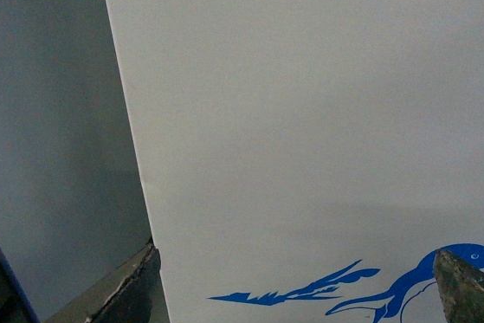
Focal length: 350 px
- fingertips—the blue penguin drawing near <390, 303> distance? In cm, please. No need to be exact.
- Around 14 cm.
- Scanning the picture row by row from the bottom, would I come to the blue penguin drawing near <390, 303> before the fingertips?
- Yes.
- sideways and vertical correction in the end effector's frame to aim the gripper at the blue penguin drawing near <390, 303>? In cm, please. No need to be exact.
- Right 7 cm, down 10 cm.
